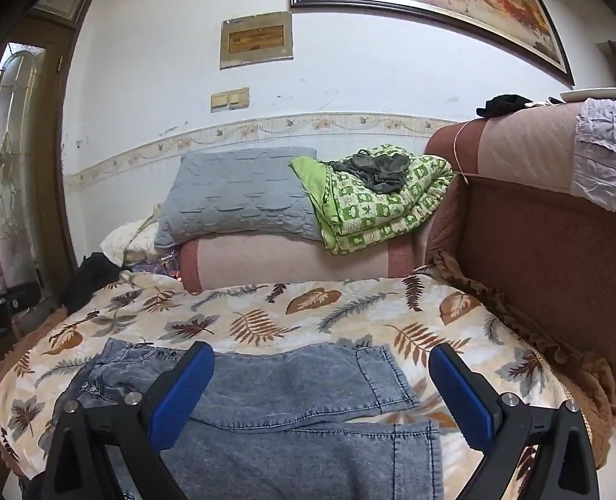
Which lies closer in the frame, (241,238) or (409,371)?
(409,371)

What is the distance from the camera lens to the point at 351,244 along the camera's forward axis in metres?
0.728

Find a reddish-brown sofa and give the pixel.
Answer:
(547, 257)

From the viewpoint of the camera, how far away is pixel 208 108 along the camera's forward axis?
3.093 feet

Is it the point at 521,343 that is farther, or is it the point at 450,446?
the point at 521,343

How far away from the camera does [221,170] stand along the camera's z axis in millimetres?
870

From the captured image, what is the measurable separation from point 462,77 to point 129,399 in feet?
4.751

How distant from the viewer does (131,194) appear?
1029 mm

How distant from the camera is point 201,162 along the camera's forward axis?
2.962 ft

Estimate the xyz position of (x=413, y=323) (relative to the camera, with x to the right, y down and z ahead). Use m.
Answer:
(0.237, 0.163, 0.531)

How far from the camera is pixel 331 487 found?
0.662 ft

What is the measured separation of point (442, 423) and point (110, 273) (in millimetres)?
1110

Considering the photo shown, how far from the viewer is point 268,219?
2.563 feet

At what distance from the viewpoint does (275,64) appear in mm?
895

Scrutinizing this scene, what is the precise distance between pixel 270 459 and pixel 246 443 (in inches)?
1.69

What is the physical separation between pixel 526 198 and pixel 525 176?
0.200ft

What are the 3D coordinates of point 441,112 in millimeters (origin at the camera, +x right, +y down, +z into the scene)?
(593, -640, 938)
